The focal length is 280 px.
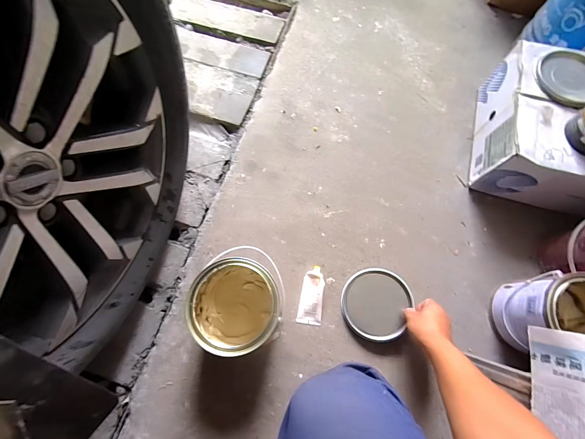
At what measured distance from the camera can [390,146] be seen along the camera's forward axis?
75.7 centimetres

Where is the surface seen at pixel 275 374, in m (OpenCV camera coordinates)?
(-0.035, 0.321, 0.589)

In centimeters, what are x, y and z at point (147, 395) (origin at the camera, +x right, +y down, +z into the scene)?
(-29.0, 35.2, 56.9)

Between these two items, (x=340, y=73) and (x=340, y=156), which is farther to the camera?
(x=340, y=73)

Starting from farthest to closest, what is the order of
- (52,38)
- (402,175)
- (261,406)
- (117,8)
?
(402,175) > (261,406) > (117,8) > (52,38)

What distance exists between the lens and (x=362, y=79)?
0.829 meters

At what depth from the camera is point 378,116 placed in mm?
790

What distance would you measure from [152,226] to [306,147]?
418mm

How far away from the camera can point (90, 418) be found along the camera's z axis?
0.608 feet

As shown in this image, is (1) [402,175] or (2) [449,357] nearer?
(2) [449,357]

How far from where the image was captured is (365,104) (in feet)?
2.625

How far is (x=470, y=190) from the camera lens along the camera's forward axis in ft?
2.374

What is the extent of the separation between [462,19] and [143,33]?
97.9cm

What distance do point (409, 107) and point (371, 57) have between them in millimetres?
208

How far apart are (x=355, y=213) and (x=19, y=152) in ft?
1.962

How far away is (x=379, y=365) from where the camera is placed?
1.905 ft

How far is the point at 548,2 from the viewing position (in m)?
0.755

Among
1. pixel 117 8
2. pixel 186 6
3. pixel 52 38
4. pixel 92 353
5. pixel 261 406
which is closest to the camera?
pixel 52 38

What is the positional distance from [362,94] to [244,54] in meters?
0.369

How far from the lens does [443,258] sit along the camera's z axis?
66.5 cm

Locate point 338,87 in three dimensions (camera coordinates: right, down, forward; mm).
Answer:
(131, -376, 814)

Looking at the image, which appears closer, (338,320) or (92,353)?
(92,353)

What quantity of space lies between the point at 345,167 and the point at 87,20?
55.8 centimetres
